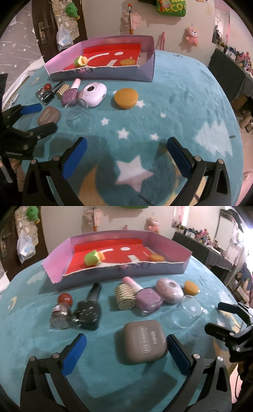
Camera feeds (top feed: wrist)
Looking at the orange disc near x=126, y=98, how wide is it? Tell me briefly.
Answer:
About 3.7 centimeters.
Depth of the brown case near x=48, y=117 from the viewer? Tell me briefly.
Answer:
About 13.0 centimeters.
